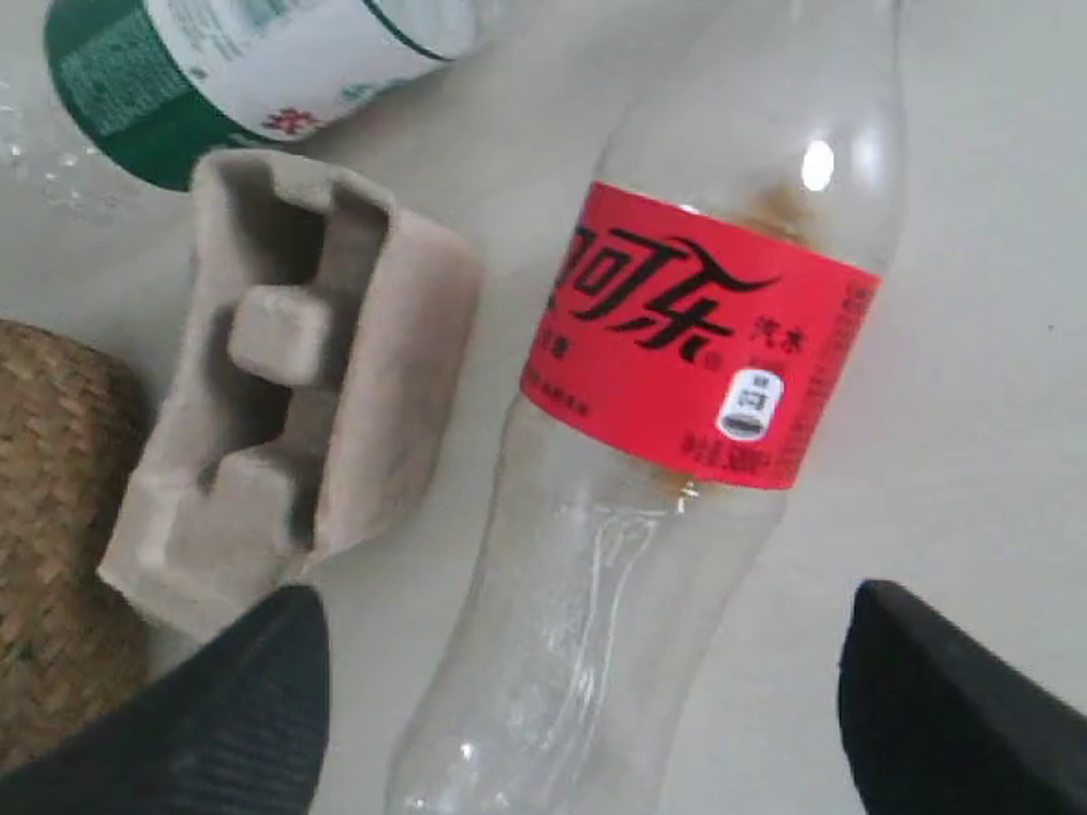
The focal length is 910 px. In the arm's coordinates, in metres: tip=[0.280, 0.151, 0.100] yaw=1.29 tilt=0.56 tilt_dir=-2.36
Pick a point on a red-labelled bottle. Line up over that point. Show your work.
Red-labelled bottle: pixel (644, 461)
Going straight down, the gripper lands at: (795, 509)
Error right in the picture ≈ -0.014 m
Error up in the picture ≈ 0.017 m
Picture right, in the arm's axes = (cos(yaw), sin(yaw)) = (cos(1.29), sin(1.29)) = (0.277, 0.961)
Picture up, in the arm's axes = (-sin(yaw), cos(yaw)) = (-0.961, 0.277)
Move = error right × picture right + error up × picture up = -0.014 × (0.277, 0.961) + 0.017 × (-0.961, 0.277) = (-0.020, -0.009) m
New position = tip + move = (0.280, 0.151) + (-0.020, -0.009) = (0.260, 0.142) m
Length of the move = √((-0.020)² + (-0.009)²) = 0.022 m
Lined up already (within 0.02 m)? 0.022 ≥ 0.02, so no
